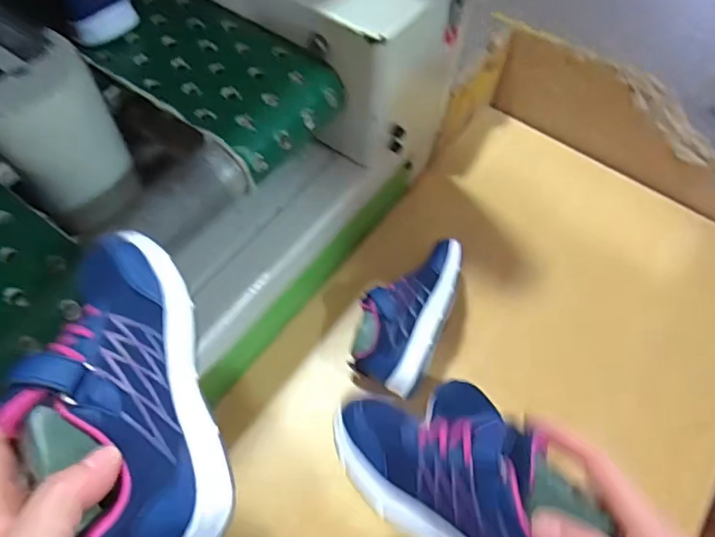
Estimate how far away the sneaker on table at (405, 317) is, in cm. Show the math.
Endpoints: (449, 237), (389, 392)
Real size ~ 18.8 cm
Apparent size = sqrt((449 - 389)**2 + (392 - 237)**2) = 166 px
Focal length ~ 520 px
Distance = focal length * real size / apparent size = 520 * 18.8 / 166 = 58.9 cm
